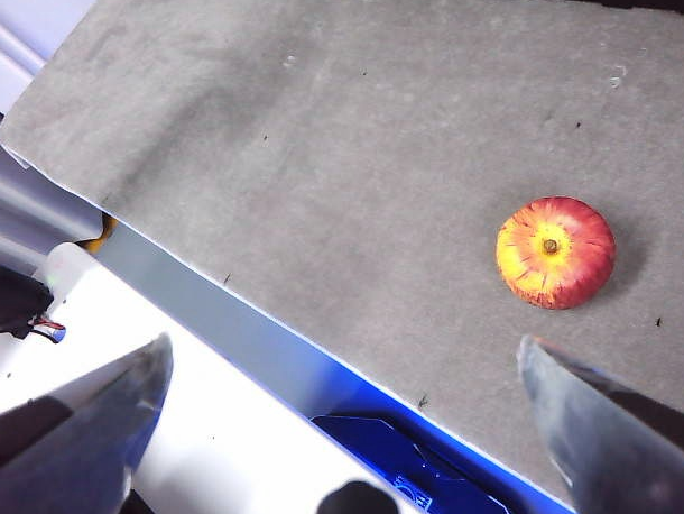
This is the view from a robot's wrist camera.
Would you say the surface at [144, 442] or the surface at [283, 483] is farther from the camera?
The surface at [283, 483]

Say the depth of the surface at [574, 196]. No need to be exact. Spell it out.
Thirty-eight centimetres

At what distance from the camera does the surface at [672, 120] appear? No need to be exact. Spell it out.
Thirty-seven centimetres

For this image, determine the depth of the surface at [492, 193]. No need to be exact. Spell it out.
Forty-one centimetres

What's the range from the camera to the surface at [491, 183]? No need to be exact. Spell it out.
Forty-one centimetres

